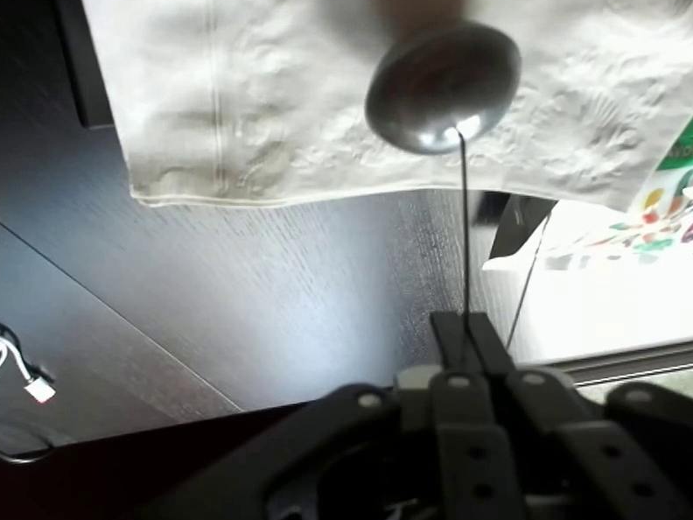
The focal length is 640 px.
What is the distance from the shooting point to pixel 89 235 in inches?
14.93

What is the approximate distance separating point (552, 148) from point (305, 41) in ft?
0.28

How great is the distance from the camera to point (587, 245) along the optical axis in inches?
15.04

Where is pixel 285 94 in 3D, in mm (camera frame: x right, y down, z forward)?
(-16, -44, 173)

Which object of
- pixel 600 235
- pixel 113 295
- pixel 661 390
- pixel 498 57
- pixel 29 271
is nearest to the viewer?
pixel 661 390

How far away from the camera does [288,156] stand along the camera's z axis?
0.19 m

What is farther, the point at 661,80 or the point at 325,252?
the point at 325,252

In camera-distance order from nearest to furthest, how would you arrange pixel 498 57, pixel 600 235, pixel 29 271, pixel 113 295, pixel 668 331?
pixel 498 57
pixel 600 235
pixel 29 271
pixel 113 295
pixel 668 331

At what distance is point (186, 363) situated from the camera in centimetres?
54.2

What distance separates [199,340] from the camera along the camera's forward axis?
50.8 centimetres

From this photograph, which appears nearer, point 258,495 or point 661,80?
point 258,495

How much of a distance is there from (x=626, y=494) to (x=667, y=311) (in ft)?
1.63

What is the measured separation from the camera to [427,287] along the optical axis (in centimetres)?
46.6

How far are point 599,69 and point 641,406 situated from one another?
0.323 ft

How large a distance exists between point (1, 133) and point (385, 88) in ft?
0.74

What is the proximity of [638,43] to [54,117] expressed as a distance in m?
0.25

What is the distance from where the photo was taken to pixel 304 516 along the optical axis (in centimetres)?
10.1

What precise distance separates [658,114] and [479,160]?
0.05 metres

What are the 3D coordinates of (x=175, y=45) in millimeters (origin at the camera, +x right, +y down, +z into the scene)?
(-41, -51, 156)

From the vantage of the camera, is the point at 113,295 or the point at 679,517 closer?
the point at 679,517

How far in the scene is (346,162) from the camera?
19.5 centimetres

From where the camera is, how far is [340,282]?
1.473 feet

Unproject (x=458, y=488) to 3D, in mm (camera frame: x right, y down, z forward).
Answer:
(16, 32, 89)
